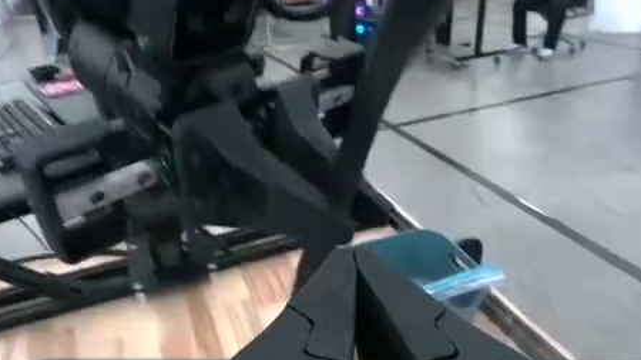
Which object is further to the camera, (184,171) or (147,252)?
(147,252)

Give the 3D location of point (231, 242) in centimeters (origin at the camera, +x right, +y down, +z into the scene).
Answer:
(-14.6, 10.3, 75.5)

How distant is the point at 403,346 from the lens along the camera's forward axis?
0.063 meters

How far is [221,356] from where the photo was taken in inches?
21.99

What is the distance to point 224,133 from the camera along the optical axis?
7.54 inches

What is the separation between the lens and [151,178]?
20.0cm

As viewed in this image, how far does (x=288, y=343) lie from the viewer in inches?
2.45

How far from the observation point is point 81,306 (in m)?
0.643

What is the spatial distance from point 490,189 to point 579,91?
2.044m

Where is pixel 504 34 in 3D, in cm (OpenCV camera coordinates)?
(221.7, -174.7, 564.9)

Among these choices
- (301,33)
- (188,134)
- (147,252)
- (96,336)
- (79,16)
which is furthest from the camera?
(301,33)

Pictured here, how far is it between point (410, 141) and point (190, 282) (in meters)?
2.801

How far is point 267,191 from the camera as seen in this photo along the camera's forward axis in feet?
0.618

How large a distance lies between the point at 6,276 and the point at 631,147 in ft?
11.310

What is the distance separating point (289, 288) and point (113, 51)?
0.490 m

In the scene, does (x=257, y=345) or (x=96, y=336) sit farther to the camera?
(x=96, y=336)

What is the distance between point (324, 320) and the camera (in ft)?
0.226

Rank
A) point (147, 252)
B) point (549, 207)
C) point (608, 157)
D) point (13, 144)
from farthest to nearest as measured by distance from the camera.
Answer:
1. point (608, 157)
2. point (549, 207)
3. point (13, 144)
4. point (147, 252)

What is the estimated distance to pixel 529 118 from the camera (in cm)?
357.7

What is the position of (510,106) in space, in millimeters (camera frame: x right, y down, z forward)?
(1548, -602, 3820)

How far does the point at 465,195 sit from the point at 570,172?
2.325 feet

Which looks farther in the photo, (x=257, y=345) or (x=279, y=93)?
(x=279, y=93)

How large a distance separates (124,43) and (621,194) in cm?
287.9
